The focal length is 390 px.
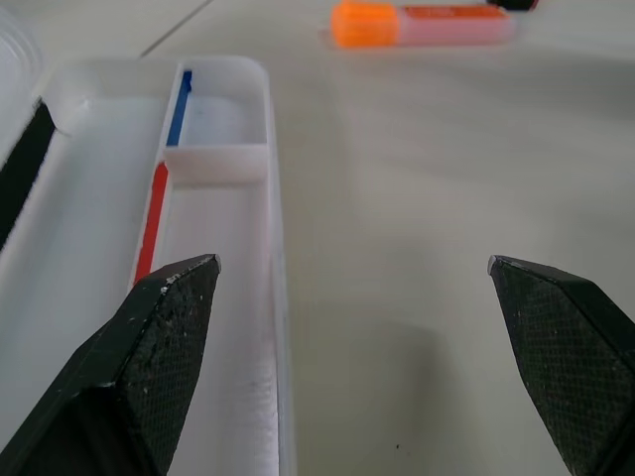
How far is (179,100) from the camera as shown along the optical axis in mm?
165

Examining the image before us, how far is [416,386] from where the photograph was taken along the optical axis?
0.106 metres

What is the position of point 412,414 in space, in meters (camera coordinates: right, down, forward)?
(0.025, 0.046, 0.101)

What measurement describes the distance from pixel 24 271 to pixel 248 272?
0.069 m

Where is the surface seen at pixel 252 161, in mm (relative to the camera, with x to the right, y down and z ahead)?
(-24, -29, 145)

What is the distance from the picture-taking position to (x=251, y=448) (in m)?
0.091

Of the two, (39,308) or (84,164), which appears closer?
(39,308)

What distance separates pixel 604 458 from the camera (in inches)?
2.40

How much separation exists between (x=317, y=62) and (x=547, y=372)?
186 mm

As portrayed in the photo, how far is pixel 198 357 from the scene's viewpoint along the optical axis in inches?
3.36

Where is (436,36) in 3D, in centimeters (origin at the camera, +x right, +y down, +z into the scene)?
(7.1, -12.4, 23.4)

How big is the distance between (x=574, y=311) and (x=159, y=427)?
0.075 metres

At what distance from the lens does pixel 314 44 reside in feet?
0.729

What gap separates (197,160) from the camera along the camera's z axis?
0.142 meters

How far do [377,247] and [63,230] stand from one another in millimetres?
105

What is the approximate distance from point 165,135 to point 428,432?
134mm

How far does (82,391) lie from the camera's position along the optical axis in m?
0.054

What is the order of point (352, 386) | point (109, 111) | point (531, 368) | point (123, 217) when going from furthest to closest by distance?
1. point (109, 111)
2. point (123, 217)
3. point (352, 386)
4. point (531, 368)

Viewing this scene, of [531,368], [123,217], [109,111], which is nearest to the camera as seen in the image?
[531,368]

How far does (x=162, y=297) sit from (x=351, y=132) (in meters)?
0.126

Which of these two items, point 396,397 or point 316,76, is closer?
point 396,397

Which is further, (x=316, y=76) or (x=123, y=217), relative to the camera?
(x=316, y=76)

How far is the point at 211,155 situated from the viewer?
141mm
